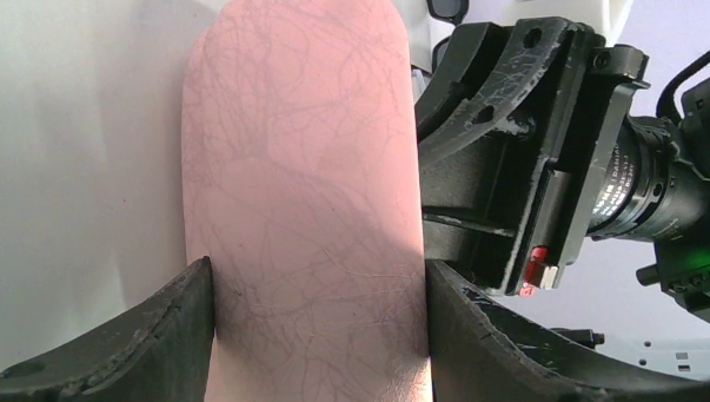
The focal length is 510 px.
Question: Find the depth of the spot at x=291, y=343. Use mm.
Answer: About 127 mm.

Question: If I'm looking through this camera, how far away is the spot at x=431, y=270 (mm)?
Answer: 139 mm from the camera.

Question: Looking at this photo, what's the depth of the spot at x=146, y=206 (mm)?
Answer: The spot at x=146, y=206 sits about 155 mm away.

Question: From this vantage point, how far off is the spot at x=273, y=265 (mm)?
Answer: It's 129 mm away.

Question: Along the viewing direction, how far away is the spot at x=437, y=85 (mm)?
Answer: Around 213 mm.

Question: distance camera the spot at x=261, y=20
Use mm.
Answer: Looks like 137 mm.

